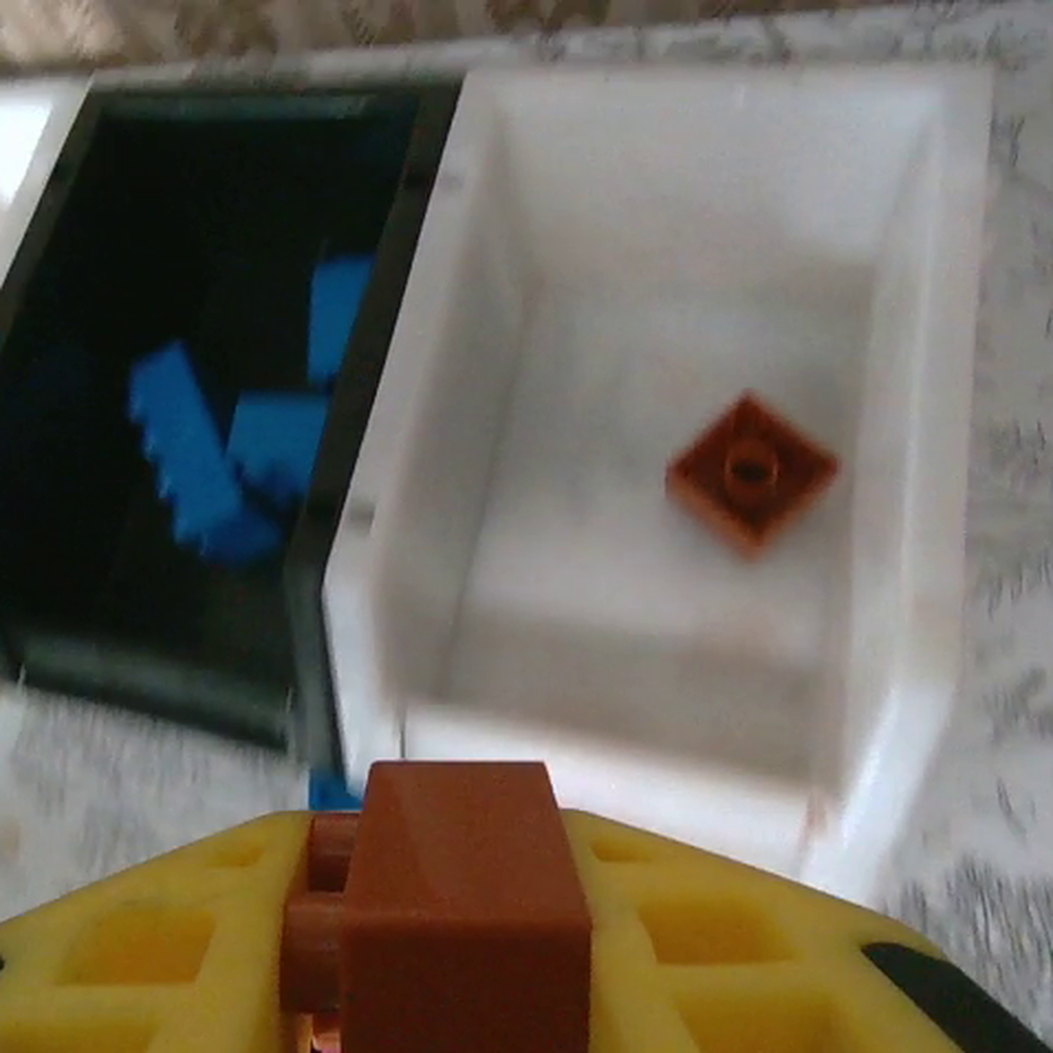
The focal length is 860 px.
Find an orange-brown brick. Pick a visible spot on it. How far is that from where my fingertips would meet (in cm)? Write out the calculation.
Where the fingertips would meet: at (429, 855), depth ≈ 9.3 cm
Orange-brown brick: at (452, 873), depth ≈ 7.3 cm
Ahead = object depth − fingertip depth = 7.3 − 9.3 = -2.0 cm
Right of the fingertips ≈ 0.2 cm
Down from the fingertips ≈ -0.6 cm
Distance = √(ahead² + right² + down²) = √((-2.0)² + 0.2² + (-0.6)²) = 2.1 cm
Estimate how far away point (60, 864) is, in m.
0.264
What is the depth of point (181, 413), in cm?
26.5
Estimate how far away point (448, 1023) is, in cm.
6.9
